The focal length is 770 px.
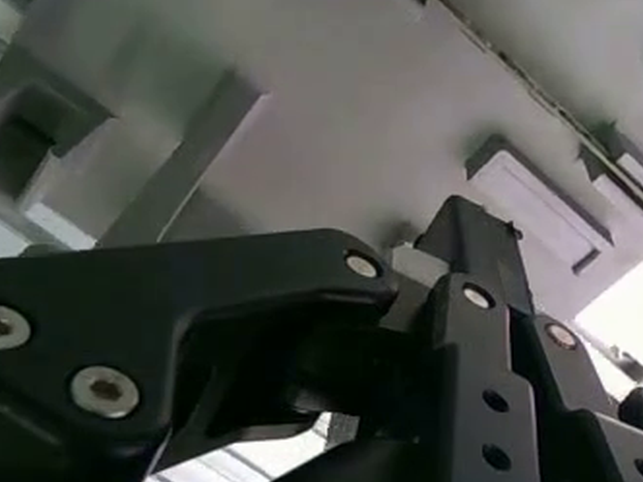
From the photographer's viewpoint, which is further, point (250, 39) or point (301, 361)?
point (250, 39)

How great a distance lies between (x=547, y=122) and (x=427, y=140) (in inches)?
1.62

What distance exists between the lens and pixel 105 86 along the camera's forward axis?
27.5cm

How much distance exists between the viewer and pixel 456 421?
0.085 metres

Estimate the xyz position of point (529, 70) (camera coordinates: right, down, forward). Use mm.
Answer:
(68, -56, 247)

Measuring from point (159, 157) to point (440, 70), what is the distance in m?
0.104

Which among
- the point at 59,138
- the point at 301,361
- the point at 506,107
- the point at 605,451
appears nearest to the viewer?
the point at 605,451

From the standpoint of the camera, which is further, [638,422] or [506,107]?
[506,107]

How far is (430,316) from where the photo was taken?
114 mm

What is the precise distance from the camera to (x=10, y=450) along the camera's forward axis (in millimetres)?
72

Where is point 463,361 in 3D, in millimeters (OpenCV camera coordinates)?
(19, 16, 98)

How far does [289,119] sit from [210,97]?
0.090 feet

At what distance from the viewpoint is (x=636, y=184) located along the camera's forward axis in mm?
237

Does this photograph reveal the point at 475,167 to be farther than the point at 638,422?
Yes

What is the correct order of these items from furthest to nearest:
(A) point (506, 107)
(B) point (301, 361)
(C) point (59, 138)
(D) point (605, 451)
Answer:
(C) point (59, 138) → (A) point (506, 107) → (B) point (301, 361) → (D) point (605, 451)

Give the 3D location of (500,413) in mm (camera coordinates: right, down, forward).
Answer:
(21, 21, 90)

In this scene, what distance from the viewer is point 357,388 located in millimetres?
114

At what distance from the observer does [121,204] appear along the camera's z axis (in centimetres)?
29.6

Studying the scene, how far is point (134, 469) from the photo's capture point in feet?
0.240

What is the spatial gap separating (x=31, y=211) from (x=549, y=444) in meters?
0.255

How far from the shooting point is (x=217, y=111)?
0.805 feet

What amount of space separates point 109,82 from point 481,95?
0.413 feet

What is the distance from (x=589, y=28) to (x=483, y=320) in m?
0.159
